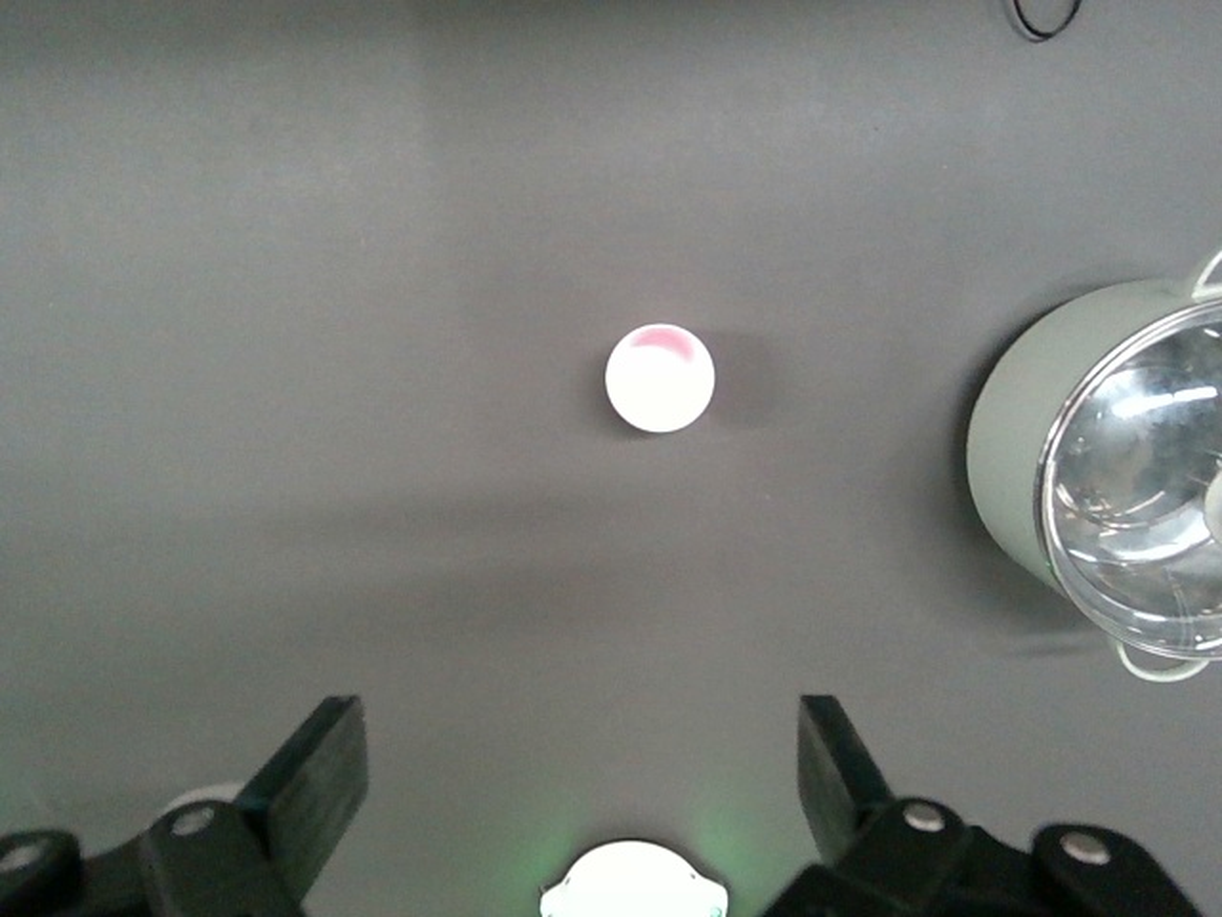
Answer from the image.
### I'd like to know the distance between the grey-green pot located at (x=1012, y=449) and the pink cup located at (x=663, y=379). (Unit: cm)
25.1 centimeters

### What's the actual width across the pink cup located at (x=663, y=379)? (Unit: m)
0.080 meters

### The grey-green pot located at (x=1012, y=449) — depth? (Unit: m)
0.517 meters

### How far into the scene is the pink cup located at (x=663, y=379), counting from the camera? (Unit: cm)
54.1 centimeters

